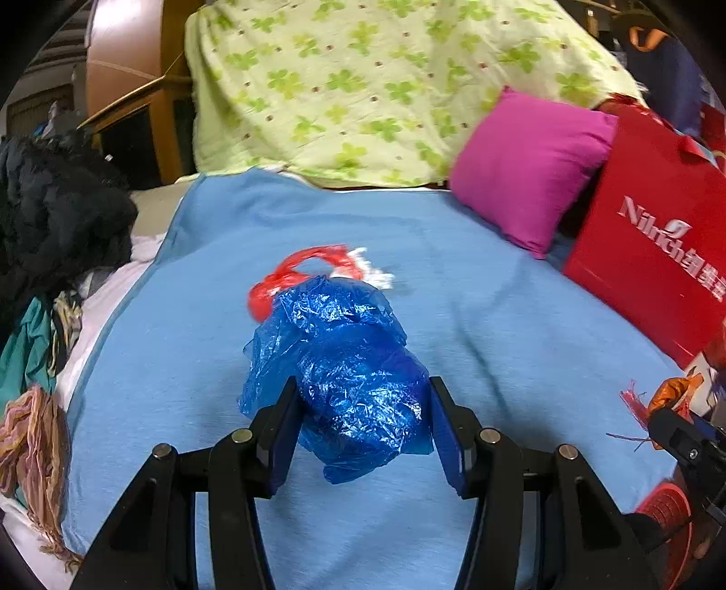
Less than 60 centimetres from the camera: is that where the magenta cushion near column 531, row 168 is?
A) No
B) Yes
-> B
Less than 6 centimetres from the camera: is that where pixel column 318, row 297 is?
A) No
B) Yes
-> A
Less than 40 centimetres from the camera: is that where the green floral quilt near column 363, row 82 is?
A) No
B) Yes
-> A
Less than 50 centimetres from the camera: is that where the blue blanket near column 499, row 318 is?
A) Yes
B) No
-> A
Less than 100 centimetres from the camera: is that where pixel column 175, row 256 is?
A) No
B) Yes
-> B
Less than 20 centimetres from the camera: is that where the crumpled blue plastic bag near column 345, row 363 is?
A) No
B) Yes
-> B
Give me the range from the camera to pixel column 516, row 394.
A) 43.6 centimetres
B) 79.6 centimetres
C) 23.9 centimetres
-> C
